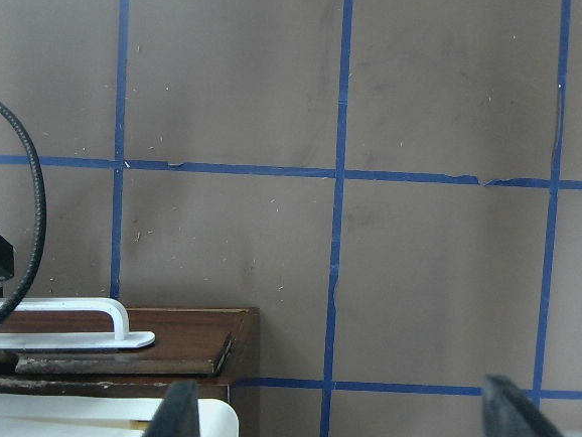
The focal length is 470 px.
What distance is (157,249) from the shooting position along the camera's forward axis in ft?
1.722

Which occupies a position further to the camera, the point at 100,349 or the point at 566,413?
the point at 566,413

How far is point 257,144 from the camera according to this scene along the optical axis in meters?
0.516

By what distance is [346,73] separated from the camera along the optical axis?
51.0cm

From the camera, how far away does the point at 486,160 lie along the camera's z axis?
1.679ft

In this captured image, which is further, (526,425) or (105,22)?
(105,22)

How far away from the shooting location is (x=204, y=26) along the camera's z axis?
510mm

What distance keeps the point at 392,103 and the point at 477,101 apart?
9.4 centimetres

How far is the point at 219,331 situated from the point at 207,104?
245 mm

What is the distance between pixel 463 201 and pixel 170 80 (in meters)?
0.349

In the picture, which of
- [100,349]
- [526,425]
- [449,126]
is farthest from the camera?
[449,126]

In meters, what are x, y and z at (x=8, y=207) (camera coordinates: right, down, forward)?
(-0.314, -0.012, 0.526)

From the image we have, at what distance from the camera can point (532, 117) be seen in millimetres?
508

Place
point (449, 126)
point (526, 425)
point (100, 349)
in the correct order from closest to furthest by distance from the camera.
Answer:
point (526, 425) < point (100, 349) < point (449, 126)

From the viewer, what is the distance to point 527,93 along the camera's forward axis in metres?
0.507

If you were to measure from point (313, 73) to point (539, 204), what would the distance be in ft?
0.949

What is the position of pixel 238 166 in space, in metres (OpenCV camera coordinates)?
(-0.058, -0.057, 0.518)

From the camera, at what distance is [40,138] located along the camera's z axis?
1.708 feet

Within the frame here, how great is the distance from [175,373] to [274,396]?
223 mm

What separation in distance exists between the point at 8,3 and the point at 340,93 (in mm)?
374

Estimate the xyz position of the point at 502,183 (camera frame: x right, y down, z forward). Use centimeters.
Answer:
(23.5, -3.9, 51.3)

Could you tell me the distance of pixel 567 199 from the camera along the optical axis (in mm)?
512
